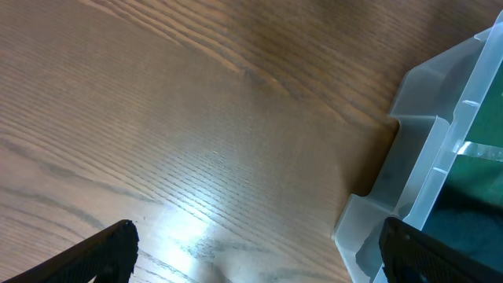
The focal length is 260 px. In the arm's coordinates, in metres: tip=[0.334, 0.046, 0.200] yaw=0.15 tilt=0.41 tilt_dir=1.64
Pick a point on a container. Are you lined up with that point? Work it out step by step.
Container: at (444, 87)
Going straight down, the gripper lands at: (245, 161)
Error right in the image ≈ 0.188 m
Error up in the image ≈ 0.081 m
Image right, in the arm's axes = (cos(yaw), sin(yaw)) = (cos(0.15), sin(0.15)) = (0.989, 0.149)
Image up, in the arm's axes = (-sin(yaw), cos(yaw)) = (-0.149, 0.989)
Move = error right × image right + error up × image up = 0.188 × (0.989, 0.149) + 0.081 × (-0.149, 0.989) = (0.174, 0.108) m
Goal = tip + move = (0.334, 0.046) + (0.174, 0.108) = (0.508, 0.154) m
Distance to move = √(0.174² + 0.108²) = 0.205 m
Lined up (within 0.02 m)? 0.205 ≥ 0.02, so no
